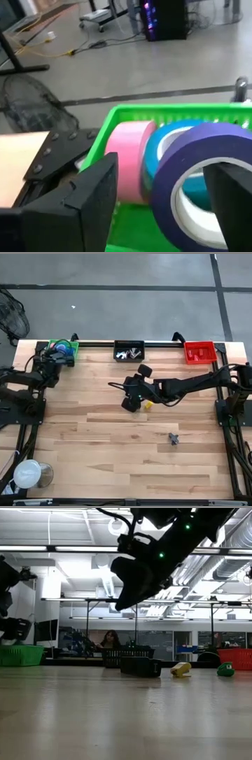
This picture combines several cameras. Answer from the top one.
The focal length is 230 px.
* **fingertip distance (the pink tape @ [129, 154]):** 4 cm
